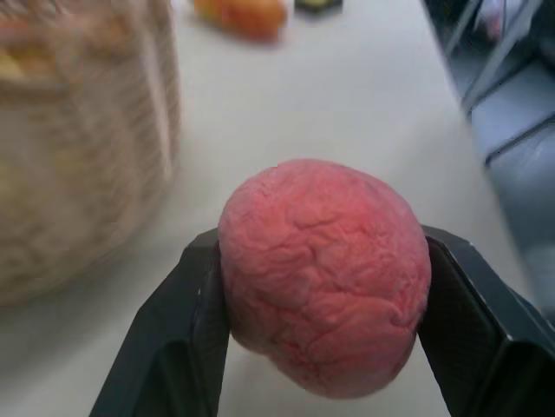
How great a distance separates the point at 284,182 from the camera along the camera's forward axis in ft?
0.249

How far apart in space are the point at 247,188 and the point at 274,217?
0.014 m

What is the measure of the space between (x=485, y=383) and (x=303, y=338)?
0.033 metres

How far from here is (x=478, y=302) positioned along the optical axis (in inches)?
2.43

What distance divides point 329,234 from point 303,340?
0.069ft

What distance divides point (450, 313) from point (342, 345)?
0.024 metres

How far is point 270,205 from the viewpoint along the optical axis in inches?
2.77

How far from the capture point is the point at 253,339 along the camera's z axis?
0.073 metres

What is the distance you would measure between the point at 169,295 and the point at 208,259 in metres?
0.011

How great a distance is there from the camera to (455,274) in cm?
6.7

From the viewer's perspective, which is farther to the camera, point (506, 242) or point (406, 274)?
point (506, 242)

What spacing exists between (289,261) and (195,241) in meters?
0.028

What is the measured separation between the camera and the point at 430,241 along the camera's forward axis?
0.254ft

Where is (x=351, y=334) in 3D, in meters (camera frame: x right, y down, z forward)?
(0.014, 0.023, 0.062)

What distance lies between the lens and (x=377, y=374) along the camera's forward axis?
67mm

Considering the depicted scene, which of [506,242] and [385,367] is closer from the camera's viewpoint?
[385,367]

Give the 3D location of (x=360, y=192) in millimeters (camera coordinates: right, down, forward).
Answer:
(17, -4, 71)

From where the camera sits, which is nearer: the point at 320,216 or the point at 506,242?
the point at 320,216

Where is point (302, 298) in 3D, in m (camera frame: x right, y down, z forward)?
(0.005, 0.016, 0.063)

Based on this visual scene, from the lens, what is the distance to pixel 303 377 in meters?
0.071

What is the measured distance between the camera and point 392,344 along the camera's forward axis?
0.065 metres
